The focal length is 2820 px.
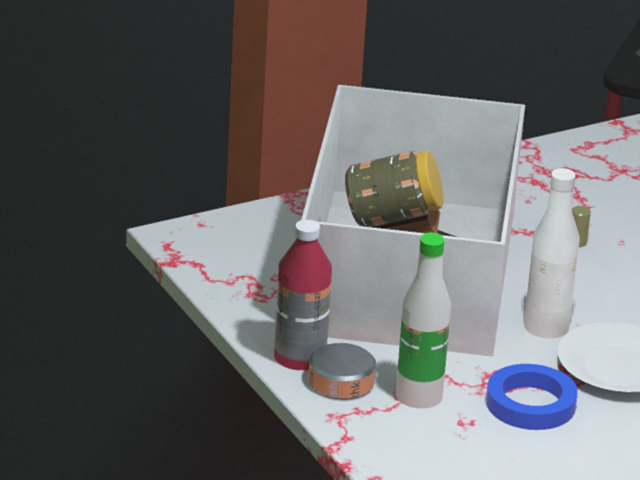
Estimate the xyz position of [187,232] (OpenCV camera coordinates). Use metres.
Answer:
(-0.182, -0.010, 3.886)

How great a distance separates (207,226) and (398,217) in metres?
0.35

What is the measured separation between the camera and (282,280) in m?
3.56

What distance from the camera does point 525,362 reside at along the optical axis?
3.65 metres

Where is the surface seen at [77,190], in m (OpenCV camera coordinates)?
(-0.502, -0.102, 5.847)

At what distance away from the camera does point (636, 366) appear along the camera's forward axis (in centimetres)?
364.9

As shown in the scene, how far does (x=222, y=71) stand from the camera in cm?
633.3

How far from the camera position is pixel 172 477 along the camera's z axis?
16.412ft

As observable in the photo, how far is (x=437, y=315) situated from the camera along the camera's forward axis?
348.0 centimetres

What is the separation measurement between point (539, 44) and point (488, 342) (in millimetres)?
2954

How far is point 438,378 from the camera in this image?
3.53 metres

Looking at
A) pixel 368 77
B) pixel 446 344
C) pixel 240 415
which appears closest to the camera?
pixel 446 344

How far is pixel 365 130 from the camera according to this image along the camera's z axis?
394.3 cm

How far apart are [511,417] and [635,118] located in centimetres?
85.7

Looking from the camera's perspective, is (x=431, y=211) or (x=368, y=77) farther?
(x=368, y=77)

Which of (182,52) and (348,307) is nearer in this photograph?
(348,307)

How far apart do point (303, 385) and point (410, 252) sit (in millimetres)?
217
